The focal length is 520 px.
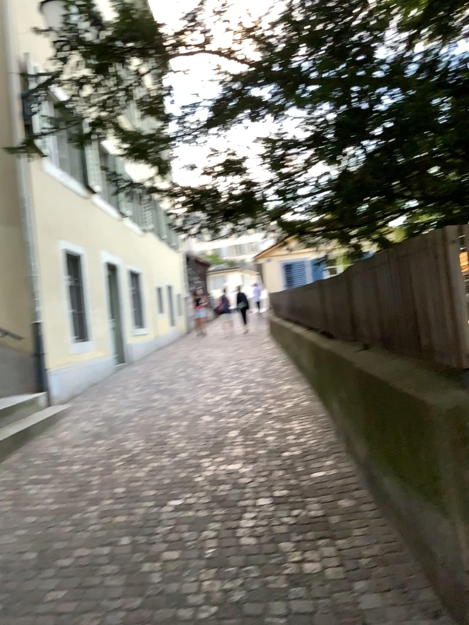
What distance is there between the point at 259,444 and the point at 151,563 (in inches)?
78.8

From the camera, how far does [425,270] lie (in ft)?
8.35

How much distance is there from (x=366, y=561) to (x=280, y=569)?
431mm

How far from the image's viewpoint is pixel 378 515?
300 cm

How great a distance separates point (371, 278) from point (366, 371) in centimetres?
54

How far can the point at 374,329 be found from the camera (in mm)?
3225

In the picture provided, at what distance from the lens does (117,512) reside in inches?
136

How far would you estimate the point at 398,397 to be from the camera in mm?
2475

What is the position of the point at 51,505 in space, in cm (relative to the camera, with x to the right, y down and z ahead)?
(-126, 139, 363)

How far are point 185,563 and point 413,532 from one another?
3.90ft

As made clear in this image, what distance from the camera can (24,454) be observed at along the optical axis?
185 inches

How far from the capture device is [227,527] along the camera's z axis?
3.15 m

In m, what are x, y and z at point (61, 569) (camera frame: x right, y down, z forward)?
(-0.92, 1.40, 2.78)

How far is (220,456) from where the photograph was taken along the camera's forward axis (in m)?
4.43

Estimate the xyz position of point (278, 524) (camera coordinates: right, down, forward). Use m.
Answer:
(0.27, 1.31, 3.12)

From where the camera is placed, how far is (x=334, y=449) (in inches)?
167

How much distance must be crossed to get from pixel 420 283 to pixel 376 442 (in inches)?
36.8
